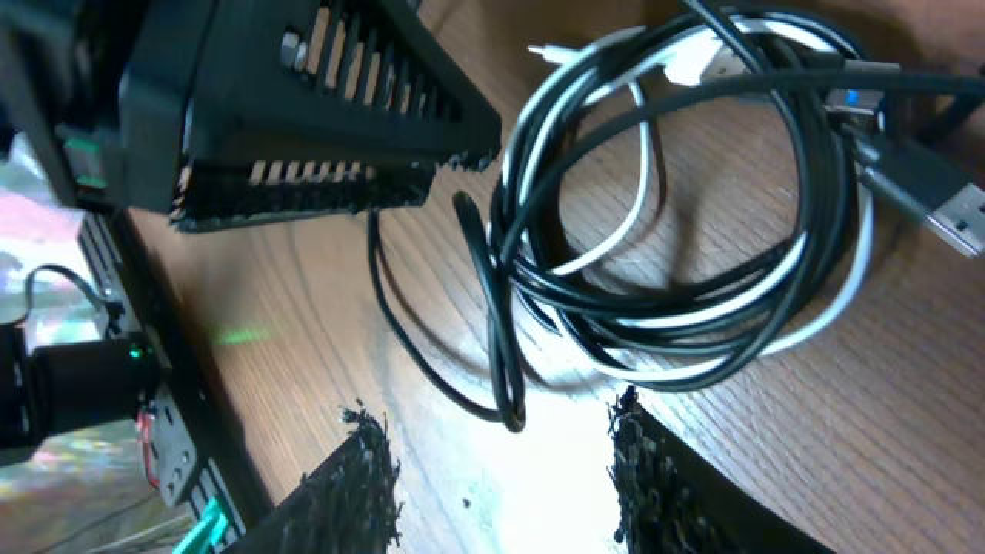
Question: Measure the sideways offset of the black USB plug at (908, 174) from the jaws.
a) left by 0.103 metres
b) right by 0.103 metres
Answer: b)

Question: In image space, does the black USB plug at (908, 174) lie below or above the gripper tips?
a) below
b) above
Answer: b)

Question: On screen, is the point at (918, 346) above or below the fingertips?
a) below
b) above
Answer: b)

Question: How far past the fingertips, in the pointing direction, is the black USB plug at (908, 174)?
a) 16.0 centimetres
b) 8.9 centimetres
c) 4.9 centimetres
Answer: c)

